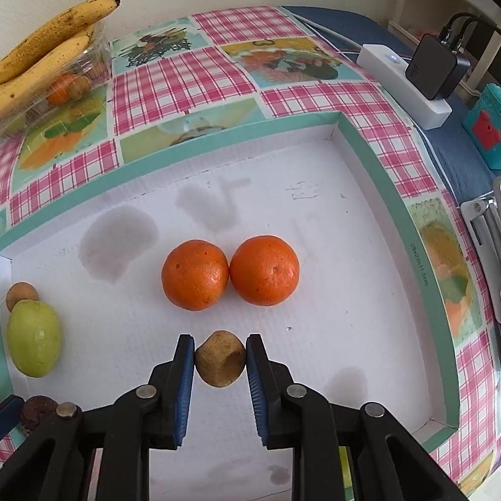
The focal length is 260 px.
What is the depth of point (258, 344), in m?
0.11
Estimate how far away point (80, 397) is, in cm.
14.4
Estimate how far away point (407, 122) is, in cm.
15.6
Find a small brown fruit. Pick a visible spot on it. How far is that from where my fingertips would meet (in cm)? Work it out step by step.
Where the fingertips would meet: at (219, 347), depth ≈ 12.9 cm
Small brown fruit: at (221, 364), depth ≈ 11.0 cm
Ahead = object depth − fingertip depth = 11.0 − 12.9 = -1.9 cm
Right of the fingertips ≈ 0.1 cm
Down from the fingertips ≈ 0.3 cm
Total distance = √(ahead² + right² + down²) = √((-1.9)² + 0.1² + 0.3²) = 1.9 cm
